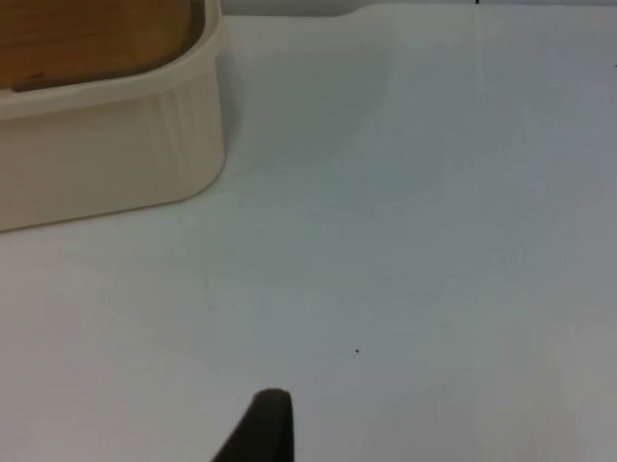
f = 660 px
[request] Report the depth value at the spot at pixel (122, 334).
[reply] about 0.470 m
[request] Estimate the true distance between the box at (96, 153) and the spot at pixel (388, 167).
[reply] about 0.241 m
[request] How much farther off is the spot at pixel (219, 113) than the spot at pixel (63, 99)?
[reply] about 0.107 m
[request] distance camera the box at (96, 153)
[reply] about 0.491 m
